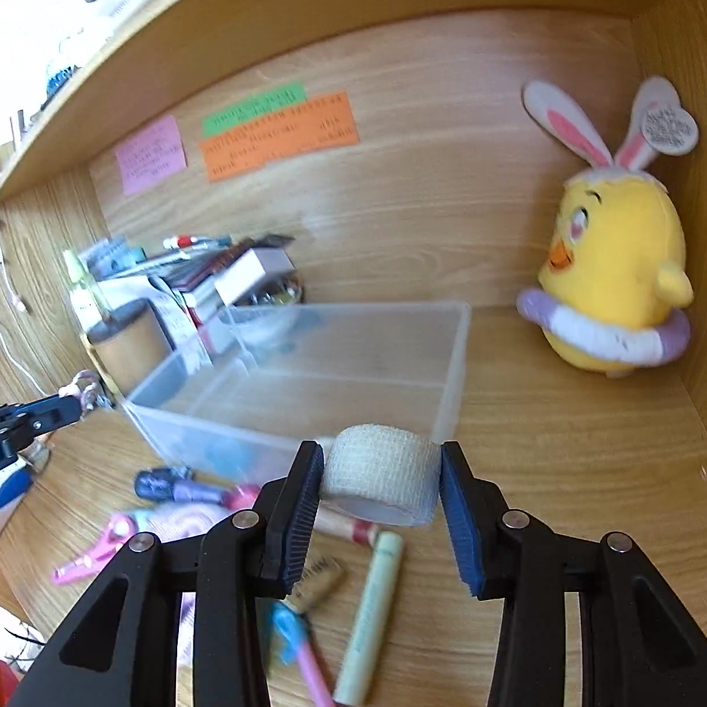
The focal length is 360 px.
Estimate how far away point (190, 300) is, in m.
0.37
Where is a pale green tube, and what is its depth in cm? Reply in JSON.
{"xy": [359, 659], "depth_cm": 13.2}
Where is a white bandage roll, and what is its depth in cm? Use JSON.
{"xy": [382, 472], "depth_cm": 9.9}
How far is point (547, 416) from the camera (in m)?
0.26
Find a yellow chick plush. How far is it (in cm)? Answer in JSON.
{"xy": [612, 278], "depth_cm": 20.8}
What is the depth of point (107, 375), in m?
0.38
